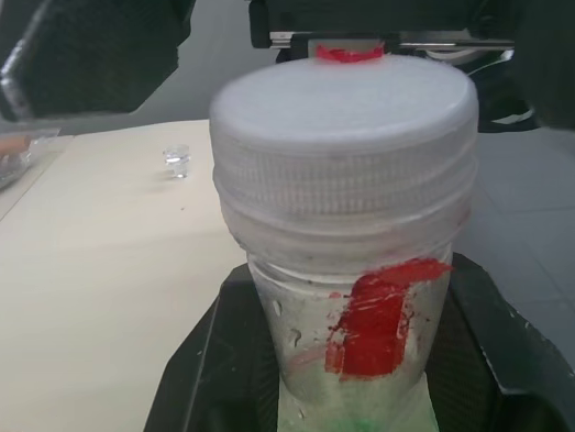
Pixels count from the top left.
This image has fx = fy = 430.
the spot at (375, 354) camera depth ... 61 mm.
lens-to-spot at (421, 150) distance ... 50 mm.
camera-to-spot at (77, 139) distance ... 608 mm.
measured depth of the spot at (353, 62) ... 66 mm.
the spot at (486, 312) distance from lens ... 61 mm.
